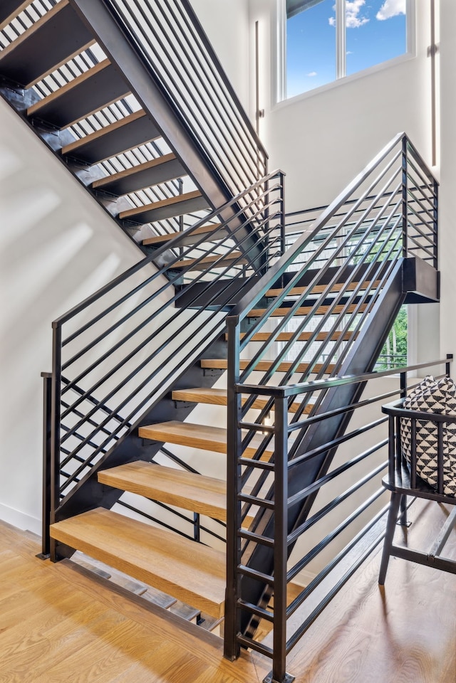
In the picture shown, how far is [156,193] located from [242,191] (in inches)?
44.4

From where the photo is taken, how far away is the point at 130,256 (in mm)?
3432

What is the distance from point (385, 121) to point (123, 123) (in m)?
3.22

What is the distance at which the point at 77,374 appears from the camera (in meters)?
3.03

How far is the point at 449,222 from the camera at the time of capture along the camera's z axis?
3.28m

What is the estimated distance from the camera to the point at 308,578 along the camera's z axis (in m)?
4.61

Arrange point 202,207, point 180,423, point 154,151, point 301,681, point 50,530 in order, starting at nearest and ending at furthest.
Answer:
point 301,681 → point 50,530 → point 180,423 → point 202,207 → point 154,151

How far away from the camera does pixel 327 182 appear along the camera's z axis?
16.0 ft

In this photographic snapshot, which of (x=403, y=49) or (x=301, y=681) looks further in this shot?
(x=403, y=49)

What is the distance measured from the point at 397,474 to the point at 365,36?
5.13 metres

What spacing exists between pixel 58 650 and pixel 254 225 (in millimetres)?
3047

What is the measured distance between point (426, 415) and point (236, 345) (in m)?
0.68

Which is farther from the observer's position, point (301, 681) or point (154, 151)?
point (154, 151)

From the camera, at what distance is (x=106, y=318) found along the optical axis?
3.24m

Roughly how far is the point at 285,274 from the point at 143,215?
1216mm

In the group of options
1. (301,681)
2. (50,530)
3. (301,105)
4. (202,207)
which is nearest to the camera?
(301,681)

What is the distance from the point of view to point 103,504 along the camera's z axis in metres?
2.28

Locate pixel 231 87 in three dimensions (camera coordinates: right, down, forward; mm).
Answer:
(23, -1802, 3018)

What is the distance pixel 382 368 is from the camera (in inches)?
180

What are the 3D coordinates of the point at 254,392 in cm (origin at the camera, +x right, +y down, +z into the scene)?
(8, 15, 130)

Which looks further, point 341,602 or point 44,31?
point 44,31

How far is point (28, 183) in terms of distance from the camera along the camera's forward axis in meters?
2.81

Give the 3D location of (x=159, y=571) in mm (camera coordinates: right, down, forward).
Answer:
(-256, 859, 1589)
